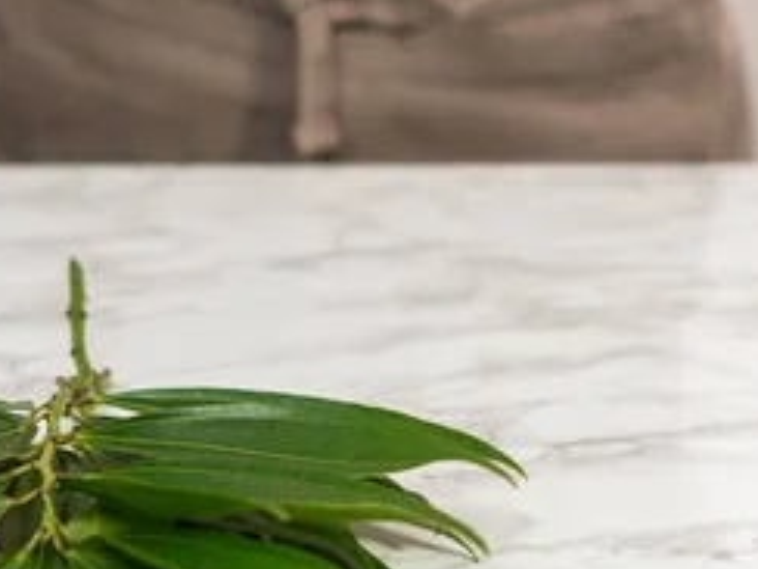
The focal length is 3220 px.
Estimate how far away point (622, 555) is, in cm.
108.3
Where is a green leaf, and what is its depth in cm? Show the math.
Location: (265, 495)
Opposite edges: (69, 480), (479, 536)
Apparent span = √((479 - 69)² + (536 - 480)²) = 414 px
True span ≈ 12.2 cm
Distance from the camera = focal length × true span / apparent span = 3220 × 12.2 / 414 = 94.9 cm
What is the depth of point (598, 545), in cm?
109.2
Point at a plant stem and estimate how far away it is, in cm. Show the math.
Location: (66, 405)
Opposite edges: (45, 536), (79, 262)
Apparent span = √((79 - 45)² + (536 - 262)²) = 276 px
True span ≈ 8.9 cm
Distance from the camera = focal length × true span / apparent span = 3220 × 8.9 / 276 = 103.8 cm
